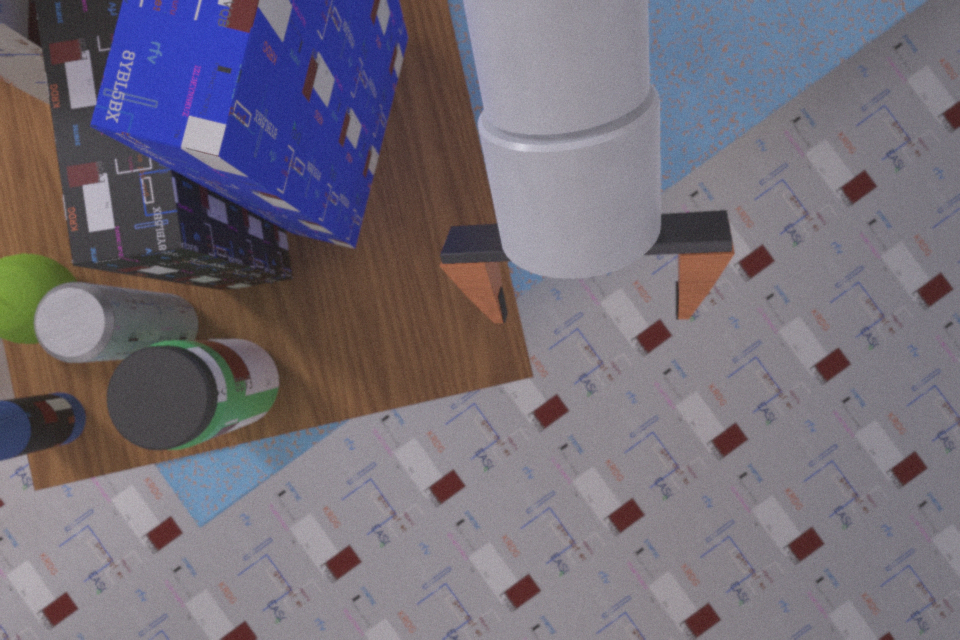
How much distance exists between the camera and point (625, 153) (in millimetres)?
229

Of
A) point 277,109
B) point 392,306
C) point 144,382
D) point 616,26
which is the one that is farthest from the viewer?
point 392,306

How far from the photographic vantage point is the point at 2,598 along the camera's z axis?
1431mm

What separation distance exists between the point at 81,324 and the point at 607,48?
14.95 inches

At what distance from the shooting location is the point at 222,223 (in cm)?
41.2

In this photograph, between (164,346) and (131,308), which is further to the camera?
(131,308)

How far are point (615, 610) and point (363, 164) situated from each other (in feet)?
4.13

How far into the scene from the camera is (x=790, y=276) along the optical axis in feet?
4.73

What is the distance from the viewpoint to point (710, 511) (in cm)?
143.1

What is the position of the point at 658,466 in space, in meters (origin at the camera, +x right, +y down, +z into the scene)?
(0.399, 0.327, 1.434)

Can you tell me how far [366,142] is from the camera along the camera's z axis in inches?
19.79

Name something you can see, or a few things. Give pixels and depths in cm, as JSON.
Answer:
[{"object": "can", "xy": [109, 321], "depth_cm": 42.2}]

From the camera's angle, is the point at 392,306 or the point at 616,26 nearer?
the point at 616,26

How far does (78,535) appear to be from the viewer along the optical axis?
4.703 feet

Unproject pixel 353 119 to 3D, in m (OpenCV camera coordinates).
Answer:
(-0.089, -0.141, 0.451)

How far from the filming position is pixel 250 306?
554 millimetres

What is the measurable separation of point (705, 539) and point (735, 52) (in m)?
1.17

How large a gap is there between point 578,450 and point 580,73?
129.4 cm
